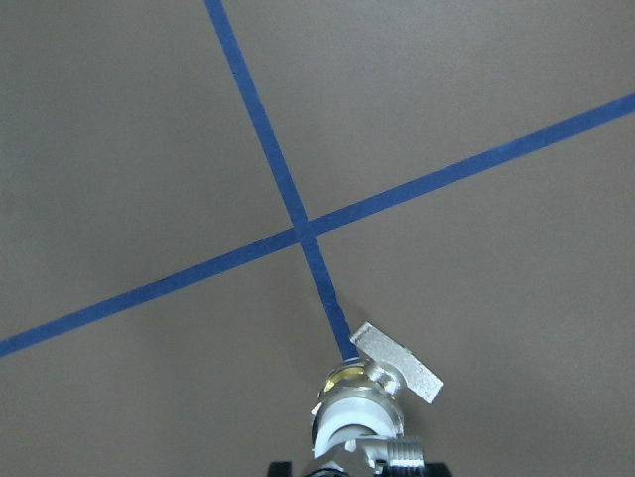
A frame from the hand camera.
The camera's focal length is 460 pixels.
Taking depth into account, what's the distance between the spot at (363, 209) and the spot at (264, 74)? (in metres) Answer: 0.104 metres
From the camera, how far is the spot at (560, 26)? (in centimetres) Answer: 26.2 centimetres
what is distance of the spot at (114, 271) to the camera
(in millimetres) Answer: 293 millimetres
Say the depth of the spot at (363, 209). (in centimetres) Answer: 27.4 centimetres
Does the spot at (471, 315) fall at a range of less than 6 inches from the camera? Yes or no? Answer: no
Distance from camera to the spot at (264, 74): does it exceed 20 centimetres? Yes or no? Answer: yes
